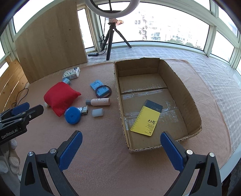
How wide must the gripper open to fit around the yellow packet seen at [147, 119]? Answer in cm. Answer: 4.9 centimeters.
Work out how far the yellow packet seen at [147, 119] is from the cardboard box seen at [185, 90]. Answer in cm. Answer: 12.2 centimeters.
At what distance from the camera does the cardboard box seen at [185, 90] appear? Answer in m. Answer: 0.190 meters.
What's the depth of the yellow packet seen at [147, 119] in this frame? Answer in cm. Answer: 21.5 centimeters.
